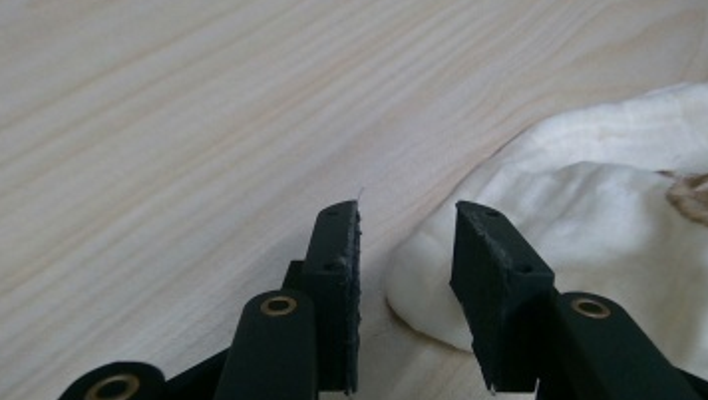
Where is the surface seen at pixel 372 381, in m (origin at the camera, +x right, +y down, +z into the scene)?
(0.005, 0.046, 0.109)

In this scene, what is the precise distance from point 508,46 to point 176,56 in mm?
124

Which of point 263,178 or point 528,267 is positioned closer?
point 528,267

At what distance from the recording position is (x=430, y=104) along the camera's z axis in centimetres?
15.0

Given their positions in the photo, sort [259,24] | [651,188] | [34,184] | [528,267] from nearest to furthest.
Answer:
[528,267] < [651,188] < [34,184] < [259,24]

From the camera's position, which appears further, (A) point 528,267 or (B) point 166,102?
(B) point 166,102

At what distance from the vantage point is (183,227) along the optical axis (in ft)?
0.42

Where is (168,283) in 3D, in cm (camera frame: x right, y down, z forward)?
(-5.2, 2.3, 12.1)

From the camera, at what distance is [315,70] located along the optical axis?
15.8 cm

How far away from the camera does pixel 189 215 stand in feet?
0.43

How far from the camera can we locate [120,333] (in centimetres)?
11.5

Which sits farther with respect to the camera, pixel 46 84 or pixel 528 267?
pixel 46 84

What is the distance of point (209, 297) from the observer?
0.391 feet

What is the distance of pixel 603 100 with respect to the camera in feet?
0.50

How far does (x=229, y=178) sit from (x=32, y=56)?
92 millimetres

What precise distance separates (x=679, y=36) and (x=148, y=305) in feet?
0.70

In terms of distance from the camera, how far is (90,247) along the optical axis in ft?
0.41

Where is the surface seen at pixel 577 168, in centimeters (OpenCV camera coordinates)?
(5.8, -0.8, 10.9)

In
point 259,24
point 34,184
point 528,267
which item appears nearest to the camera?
point 528,267

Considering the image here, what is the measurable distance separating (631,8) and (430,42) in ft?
0.29

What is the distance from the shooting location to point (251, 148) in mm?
142

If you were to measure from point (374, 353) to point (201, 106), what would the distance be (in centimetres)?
9.9

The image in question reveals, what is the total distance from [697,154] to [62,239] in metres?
0.20
